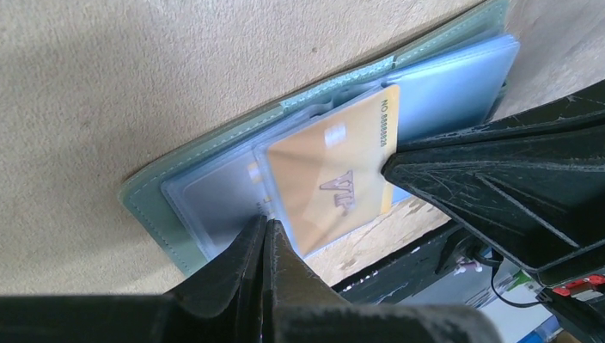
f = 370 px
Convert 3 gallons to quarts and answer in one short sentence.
3 gallons is 12 quarts.
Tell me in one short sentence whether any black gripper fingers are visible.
Yes, black gripper fingers are visible.
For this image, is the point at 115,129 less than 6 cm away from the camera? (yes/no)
No.
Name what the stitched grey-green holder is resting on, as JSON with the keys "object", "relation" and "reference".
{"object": "stitched grey-green holder", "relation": "on", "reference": "speckled beige surface"}
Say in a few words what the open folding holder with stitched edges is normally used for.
Holding and carrying cards.
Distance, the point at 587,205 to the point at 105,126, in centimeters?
17.4
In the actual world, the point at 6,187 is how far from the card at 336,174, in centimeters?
10.9
